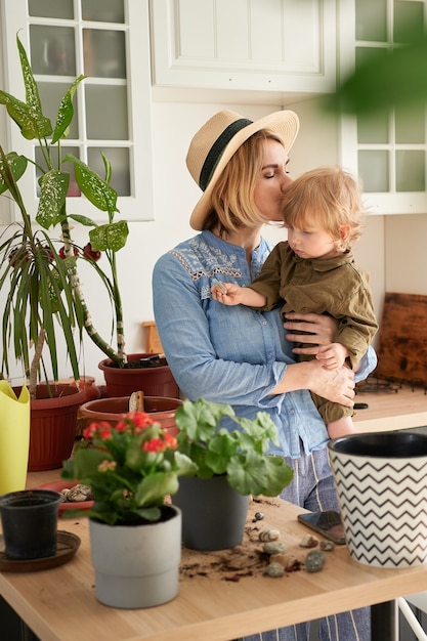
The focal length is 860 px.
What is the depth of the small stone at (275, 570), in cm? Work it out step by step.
Edges: (265, 569), (284, 569)
Actual span ≈ 2.6 cm
Span in the image = 284 − 265 = 19 px
Distance = focal length × actual span / span in the image = 860 × 2.6 / 19 = 117.7 cm
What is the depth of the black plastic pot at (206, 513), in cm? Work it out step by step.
Edges: (172, 503), (249, 503)
Actual span ≈ 10.9 cm
Span in the image = 249 − 172 = 77 px
Distance = focal length × actual span / span in the image = 860 × 10.9 / 77 = 121.7 cm
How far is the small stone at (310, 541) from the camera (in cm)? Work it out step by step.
Edges: (299, 542), (318, 542)
Actual span ≈ 2.8 cm
Span in the image = 318 − 299 = 19 px
Distance = focal length × actual span / span in the image = 860 × 2.8 / 19 = 126.7 cm
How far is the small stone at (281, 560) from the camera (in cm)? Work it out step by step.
Edges: (270, 560), (293, 560)
Actual span ≈ 3.3 cm
Span in the image = 293 − 270 = 23 px
Distance = focal length × actual span / span in the image = 860 × 3.3 / 23 = 123.4 cm
